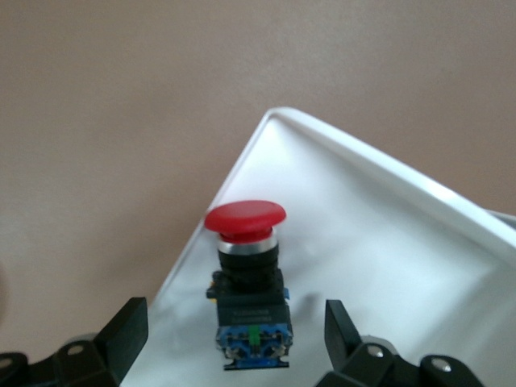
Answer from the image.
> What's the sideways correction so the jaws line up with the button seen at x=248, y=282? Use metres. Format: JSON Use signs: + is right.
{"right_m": 0.005}
